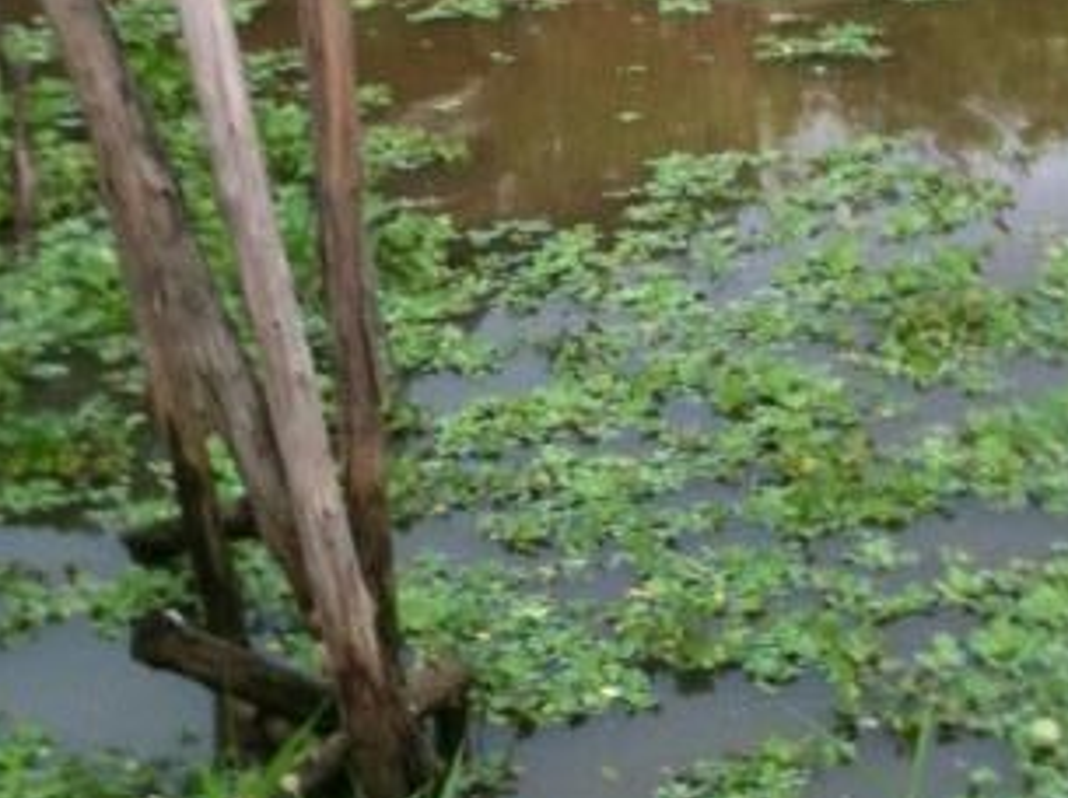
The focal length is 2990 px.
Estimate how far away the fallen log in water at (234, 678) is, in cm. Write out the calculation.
Endpoints: (133, 626), (337, 718)
Physical span ~ 33.2 cm
Span in the image = sqrt((337 - 133)**2 + (718 - 626)**2) = 224 px
Depth = focal length * physical span / span in the image = 2990 * 33.2 / 224 = 443.2 cm
